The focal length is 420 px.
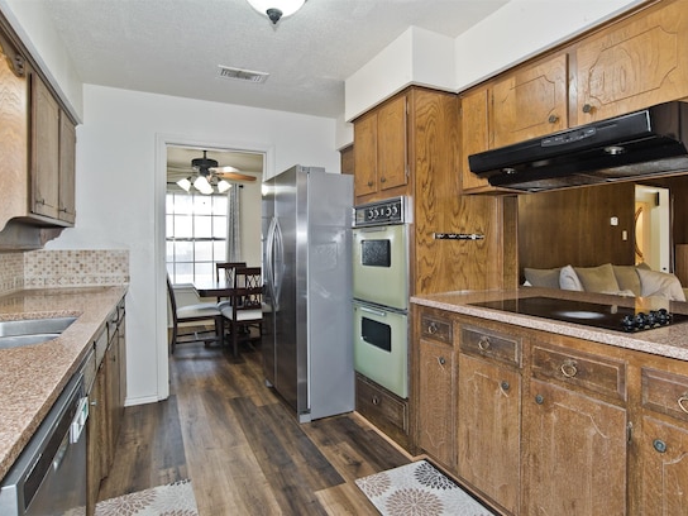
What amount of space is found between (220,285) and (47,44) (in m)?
3.46

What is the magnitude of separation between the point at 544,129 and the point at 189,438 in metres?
2.75

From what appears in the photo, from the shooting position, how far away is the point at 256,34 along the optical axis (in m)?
2.50

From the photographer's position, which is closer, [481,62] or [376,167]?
[481,62]

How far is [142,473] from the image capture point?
2.36 m

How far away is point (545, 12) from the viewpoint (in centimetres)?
194

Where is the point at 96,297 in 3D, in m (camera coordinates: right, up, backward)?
(-1.47, -0.24, -2.62)

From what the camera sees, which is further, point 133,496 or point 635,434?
point 133,496

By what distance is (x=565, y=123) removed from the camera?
1.90 m

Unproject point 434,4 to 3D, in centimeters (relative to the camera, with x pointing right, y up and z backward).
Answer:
(47, 131, -217)

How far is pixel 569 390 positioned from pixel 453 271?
3.78 feet

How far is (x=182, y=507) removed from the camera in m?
2.02

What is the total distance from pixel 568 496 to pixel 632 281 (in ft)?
9.42

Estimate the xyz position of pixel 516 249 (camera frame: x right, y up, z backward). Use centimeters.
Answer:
(115, 5, -276)

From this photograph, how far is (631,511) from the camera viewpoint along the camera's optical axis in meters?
1.28

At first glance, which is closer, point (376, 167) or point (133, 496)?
point (133, 496)

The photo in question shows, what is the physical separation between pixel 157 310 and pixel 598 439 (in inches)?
125

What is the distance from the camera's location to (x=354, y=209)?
3.01m

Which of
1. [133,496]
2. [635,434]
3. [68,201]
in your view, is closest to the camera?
[635,434]

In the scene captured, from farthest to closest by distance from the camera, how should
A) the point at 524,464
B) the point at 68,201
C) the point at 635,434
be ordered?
the point at 68,201 > the point at 524,464 > the point at 635,434

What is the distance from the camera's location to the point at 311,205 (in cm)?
299

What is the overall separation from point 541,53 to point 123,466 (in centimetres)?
311

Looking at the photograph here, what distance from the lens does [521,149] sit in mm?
1886
